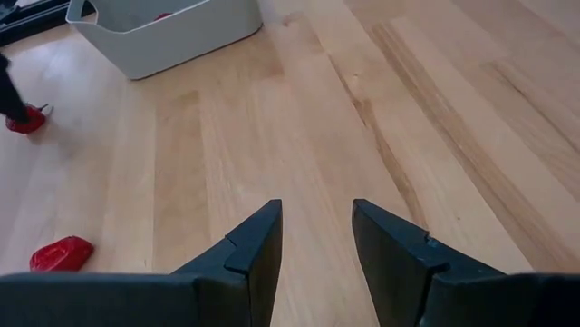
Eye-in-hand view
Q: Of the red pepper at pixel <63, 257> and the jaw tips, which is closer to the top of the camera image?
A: the jaw tips
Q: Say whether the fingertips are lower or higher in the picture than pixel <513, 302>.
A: higher
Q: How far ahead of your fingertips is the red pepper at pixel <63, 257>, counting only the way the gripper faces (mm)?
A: 81 millimetres
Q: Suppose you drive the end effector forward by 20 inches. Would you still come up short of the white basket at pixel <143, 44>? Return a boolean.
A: false
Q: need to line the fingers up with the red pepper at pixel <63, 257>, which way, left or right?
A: left
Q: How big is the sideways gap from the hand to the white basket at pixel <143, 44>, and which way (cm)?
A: left 16.8 centimetres
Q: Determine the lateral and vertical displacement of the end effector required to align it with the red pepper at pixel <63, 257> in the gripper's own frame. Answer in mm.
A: left 178 millimetres, down 80 millimetres
